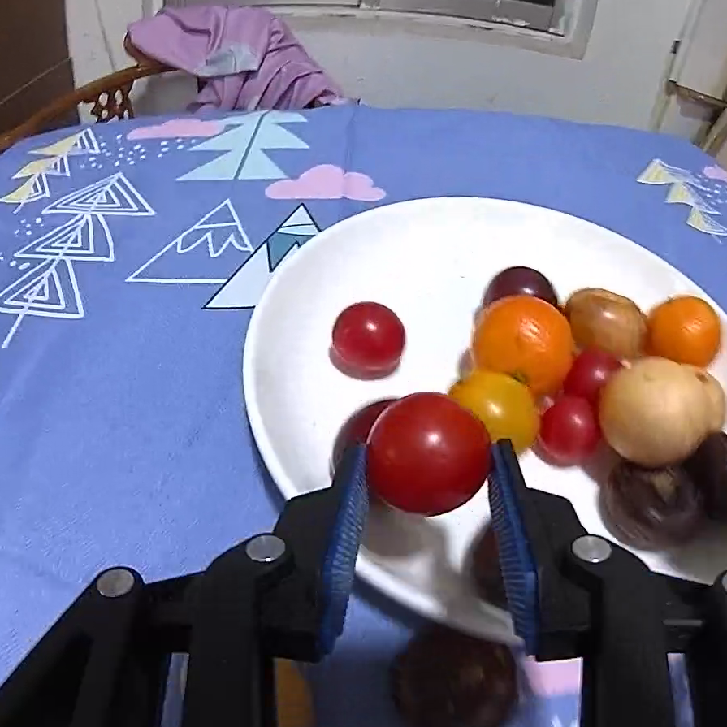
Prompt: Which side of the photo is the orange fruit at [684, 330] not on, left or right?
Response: left

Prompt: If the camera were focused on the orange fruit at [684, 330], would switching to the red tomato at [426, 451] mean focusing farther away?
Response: no

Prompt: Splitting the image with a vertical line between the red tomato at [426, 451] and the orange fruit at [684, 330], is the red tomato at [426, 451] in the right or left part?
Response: left

